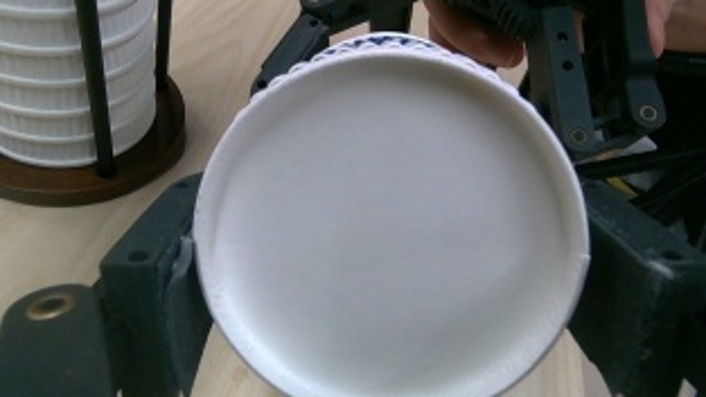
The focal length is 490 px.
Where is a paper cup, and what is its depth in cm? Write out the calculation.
Position in the image: (391, 240)
Endpoints: (254, 99), (527, 372)
Span in the image = sqrt((527 - 254)^2 + (372 - 99)^2) = 386 px
Real span ≈ 6.1 cm
Distance from the camera = focal length * real span / span in the image = 490 * 6.1 / 386 = 7.7 cm
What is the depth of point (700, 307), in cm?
6.8
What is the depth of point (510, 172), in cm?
7.7
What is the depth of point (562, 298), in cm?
7.7
